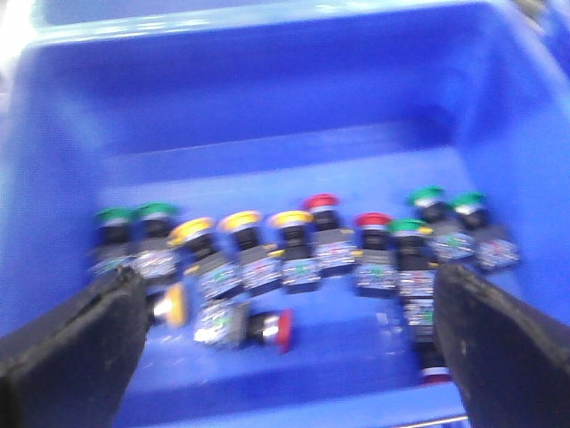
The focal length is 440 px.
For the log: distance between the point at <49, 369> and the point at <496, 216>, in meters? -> 0.443 meters.
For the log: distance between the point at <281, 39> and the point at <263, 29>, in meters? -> 0.020 meters.
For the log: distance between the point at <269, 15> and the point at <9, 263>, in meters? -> 0.273 meters.
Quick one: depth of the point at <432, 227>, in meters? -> 0.421 meters.
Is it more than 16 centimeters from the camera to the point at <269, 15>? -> Yep.
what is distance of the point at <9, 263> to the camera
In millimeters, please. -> 279 millimeters.
